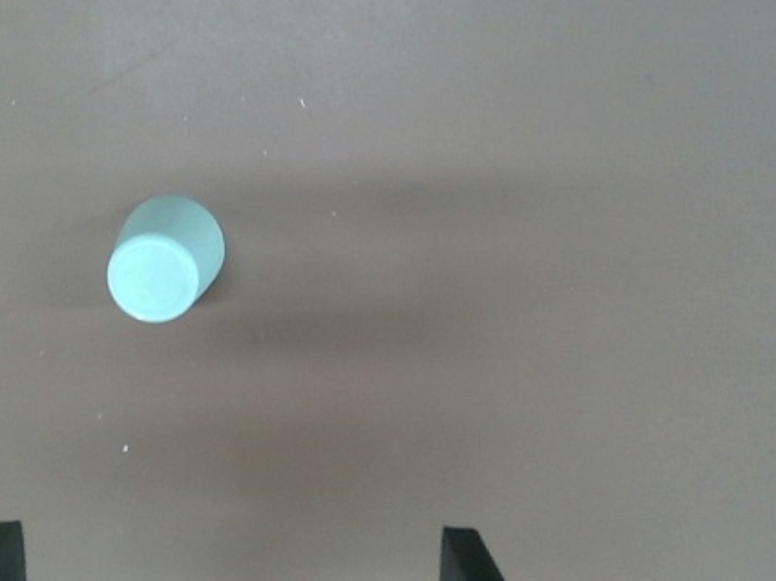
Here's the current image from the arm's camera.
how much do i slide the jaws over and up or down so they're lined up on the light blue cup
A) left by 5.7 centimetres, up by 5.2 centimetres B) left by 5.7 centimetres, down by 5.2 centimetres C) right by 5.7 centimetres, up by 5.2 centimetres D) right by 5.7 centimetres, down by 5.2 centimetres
A)
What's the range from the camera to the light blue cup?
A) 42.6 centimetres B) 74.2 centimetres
A)
